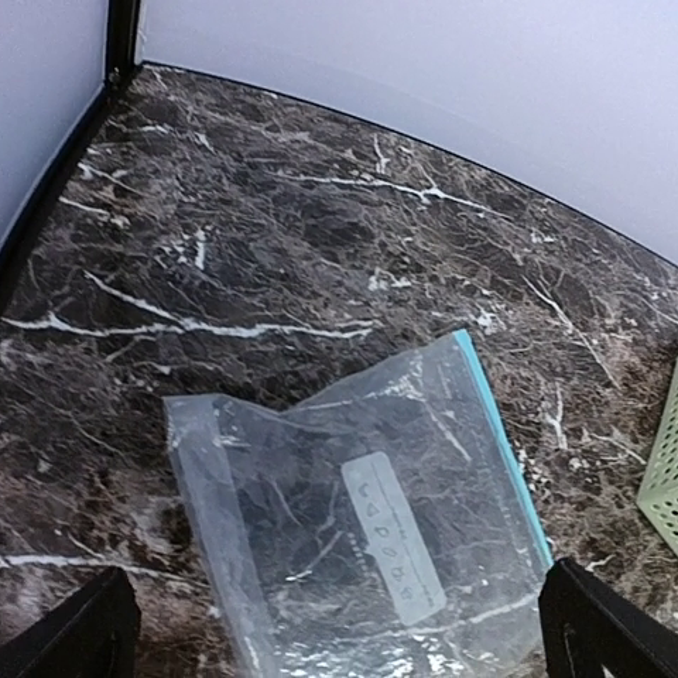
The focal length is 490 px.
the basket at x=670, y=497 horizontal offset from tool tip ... right: 12.5 inches
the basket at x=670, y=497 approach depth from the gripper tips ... 8.3 inches
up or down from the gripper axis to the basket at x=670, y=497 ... down
